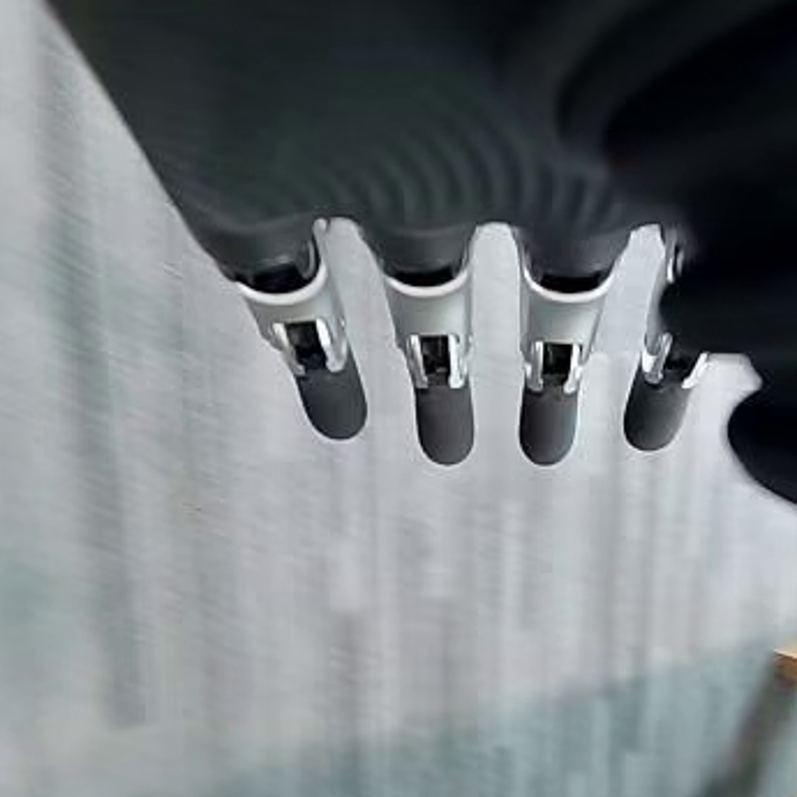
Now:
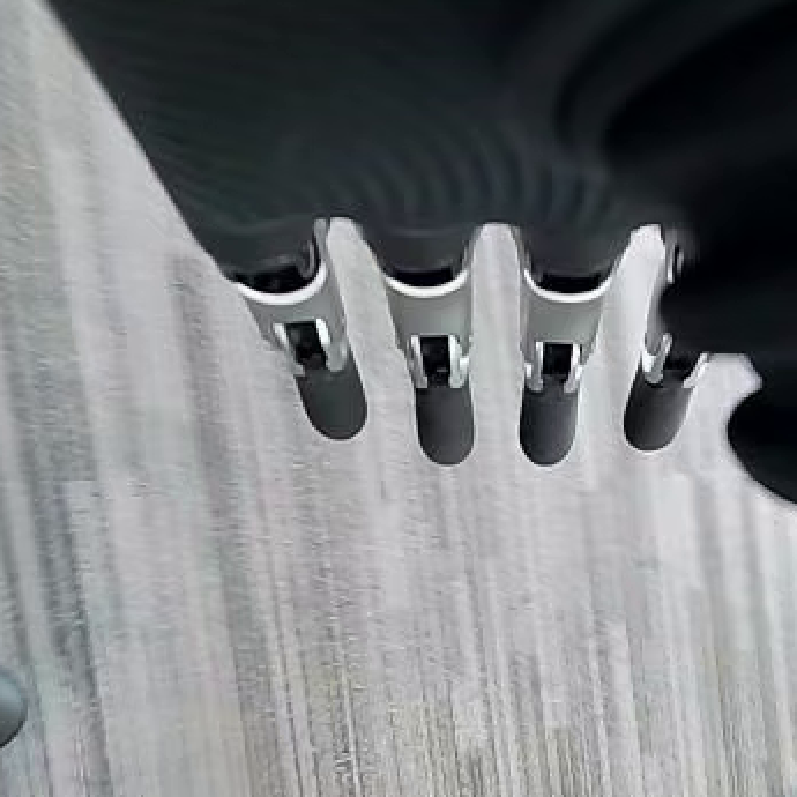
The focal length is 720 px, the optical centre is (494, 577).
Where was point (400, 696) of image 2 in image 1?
[272, 550]
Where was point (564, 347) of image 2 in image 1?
on the gripper
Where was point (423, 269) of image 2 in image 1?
on the gripper
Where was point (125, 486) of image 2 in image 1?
out of view
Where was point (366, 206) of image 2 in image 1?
on the gripper
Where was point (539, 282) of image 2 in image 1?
on the gripper
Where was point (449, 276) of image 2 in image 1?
on the gripper
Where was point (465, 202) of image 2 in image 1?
on the gripper
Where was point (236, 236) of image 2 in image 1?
on the gripper
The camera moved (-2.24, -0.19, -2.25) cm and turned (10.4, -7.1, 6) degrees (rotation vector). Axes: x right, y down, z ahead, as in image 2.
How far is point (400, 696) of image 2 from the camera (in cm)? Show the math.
In image 1: (272, 550)
Lens distortion: small
Corrected for the turn = (272, 550) rotated by (-10.4, 7.1, -6) degrees = (370, 699)
Parallax in x = 370 - 400 = -30 px
Pixels from centre = 370 - 494 = -124 px
Depth = (focal length * move right - pixels from centre * move ahead) / parallax = (720 * (-2.24) - (-124) * (-2.25)) / (-30) = (-1612.8 - 279) / (-30) = -1891.8 / (-30) = 63.1 cm
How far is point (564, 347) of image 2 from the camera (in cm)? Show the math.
In image 1: it moves with the camera, so can't triangulate
Estimated depth ~ 15.4 cm
